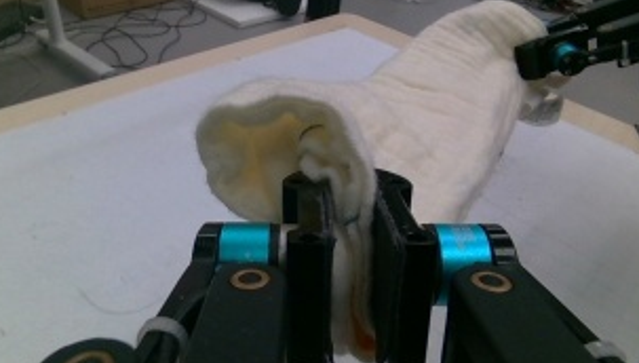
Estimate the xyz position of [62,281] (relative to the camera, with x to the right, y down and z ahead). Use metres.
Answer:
(-0.155, 0.060, 0.266)

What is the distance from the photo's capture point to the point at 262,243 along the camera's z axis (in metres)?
0.081

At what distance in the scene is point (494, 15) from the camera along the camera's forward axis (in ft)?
0.922

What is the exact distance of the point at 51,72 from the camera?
1.730 m

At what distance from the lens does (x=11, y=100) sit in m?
1.555

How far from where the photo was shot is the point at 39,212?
0.307 m

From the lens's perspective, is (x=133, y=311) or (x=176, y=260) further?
(x=176, y=260)

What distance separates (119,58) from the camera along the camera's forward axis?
74.51 inches

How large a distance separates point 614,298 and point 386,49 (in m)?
0.401

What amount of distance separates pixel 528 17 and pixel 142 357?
29.8 centimetres

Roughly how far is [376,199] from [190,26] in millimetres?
2375

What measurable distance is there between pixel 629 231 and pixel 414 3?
2.851 metres

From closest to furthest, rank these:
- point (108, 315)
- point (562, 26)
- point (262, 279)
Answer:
point (262, 279) < point (108, 315) < point (562, 26)

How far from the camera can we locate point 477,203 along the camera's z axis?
1.223ft

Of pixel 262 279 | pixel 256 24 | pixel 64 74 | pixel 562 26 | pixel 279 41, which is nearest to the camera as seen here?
pixel 262 279

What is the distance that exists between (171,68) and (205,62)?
0.138 feet

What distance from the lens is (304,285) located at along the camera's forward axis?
0.251 feet

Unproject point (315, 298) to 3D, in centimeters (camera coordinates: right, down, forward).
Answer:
(-0.1, 2.0, 7.7)

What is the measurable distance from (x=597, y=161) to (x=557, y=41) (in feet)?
0.716

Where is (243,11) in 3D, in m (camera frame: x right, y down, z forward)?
(-0.398, -0.884, 2.373)

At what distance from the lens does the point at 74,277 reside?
270mm

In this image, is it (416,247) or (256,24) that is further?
(256,24)

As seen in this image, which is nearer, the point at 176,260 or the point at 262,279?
the point at 262,279
